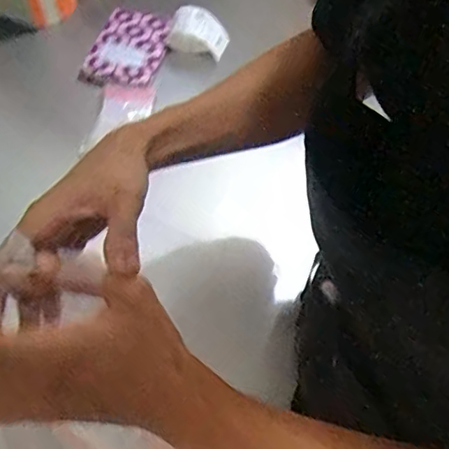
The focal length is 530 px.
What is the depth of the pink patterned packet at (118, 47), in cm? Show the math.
Opposite edges: (78, 78), (169, 20)
Real span: about 16.8 cm
Span in pixels = sqrt((169 - 78)^2 + (78 - 20)^2) = 108 px
Depth = focal length * real span / span in pixels = 530 * 16.8 / 108 = 82.4 cm
